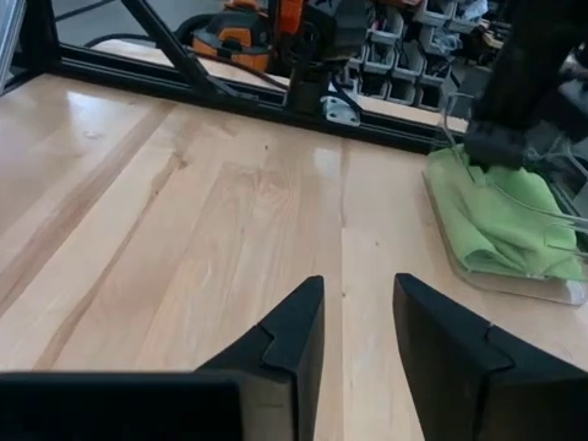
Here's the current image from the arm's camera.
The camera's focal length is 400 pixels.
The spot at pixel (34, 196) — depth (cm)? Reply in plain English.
About 37.1 cm.
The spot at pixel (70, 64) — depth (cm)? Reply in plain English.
About 56.3 cm.
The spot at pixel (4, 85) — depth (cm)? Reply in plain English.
About 50.0 cm.
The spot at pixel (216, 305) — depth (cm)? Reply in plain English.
About 31.1 cm.
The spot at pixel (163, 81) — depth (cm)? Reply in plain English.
About 57.2 cm.
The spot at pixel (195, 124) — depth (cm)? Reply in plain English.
About 52.9 cm.
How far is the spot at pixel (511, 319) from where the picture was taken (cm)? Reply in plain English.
I'd say 35.2 cm.
